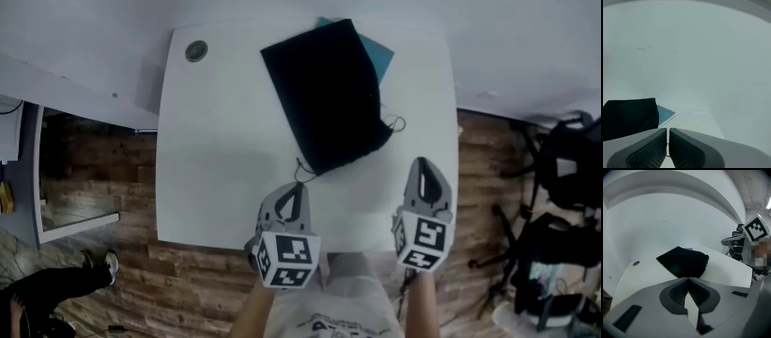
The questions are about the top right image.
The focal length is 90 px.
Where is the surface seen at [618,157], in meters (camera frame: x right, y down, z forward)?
(-0.042, 0.049, 0.043)

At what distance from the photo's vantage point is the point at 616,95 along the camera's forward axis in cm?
44.1

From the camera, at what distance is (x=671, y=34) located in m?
0.40

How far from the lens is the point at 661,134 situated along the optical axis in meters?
0.09

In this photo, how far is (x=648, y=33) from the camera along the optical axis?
1.307 feet

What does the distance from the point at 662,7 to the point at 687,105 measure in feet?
1.66

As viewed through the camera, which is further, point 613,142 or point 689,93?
point 689,93

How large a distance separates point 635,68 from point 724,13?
52.4 centimetres

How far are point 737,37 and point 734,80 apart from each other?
0.21 metres

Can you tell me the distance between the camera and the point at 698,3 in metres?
0.37

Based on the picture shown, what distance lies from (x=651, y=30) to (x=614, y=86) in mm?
380

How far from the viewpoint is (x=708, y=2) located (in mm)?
371

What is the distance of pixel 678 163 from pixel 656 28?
0.49 meters

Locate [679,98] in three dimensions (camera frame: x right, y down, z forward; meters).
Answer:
(-0.035, 0.074, 0.470)

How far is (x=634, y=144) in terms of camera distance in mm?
62

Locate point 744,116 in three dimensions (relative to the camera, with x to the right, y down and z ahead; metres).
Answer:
(0.336, 0.184, 0.505)

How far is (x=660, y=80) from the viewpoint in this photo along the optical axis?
450 millimetres

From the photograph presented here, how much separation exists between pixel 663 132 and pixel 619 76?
0.50m

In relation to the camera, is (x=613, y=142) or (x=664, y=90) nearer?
(x=613, y=142)

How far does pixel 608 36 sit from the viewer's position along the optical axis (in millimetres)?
386
